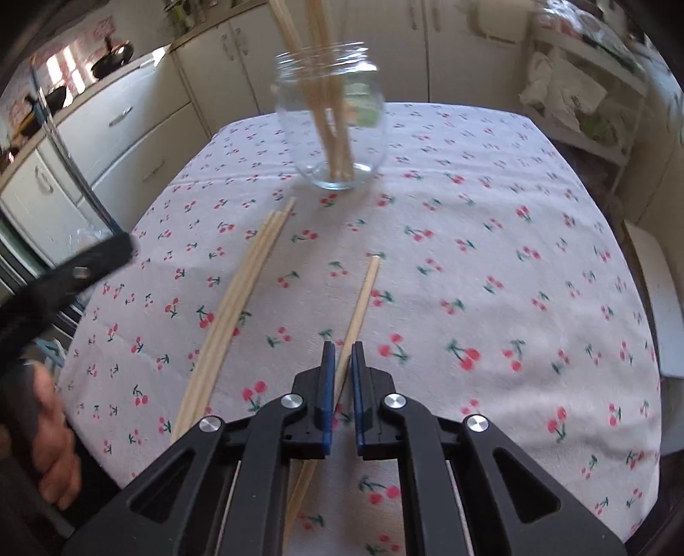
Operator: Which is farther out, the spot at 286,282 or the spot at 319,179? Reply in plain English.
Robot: It would be the spot at 319,179.
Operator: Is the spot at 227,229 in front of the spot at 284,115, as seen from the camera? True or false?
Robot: false
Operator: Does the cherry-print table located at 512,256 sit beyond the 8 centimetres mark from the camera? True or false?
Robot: true
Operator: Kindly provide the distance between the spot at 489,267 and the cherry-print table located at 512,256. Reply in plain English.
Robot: Roughly 2.2 centimetres.
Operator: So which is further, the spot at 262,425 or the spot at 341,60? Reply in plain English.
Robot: The spot at 341,60, I'd say.
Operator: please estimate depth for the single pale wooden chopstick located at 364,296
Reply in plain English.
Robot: About 15.0 centimetres.
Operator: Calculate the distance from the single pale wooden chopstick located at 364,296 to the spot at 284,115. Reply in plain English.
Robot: Just about 14.5 centimetres.
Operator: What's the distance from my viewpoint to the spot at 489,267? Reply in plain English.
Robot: 14.6 centimetres from the camera.
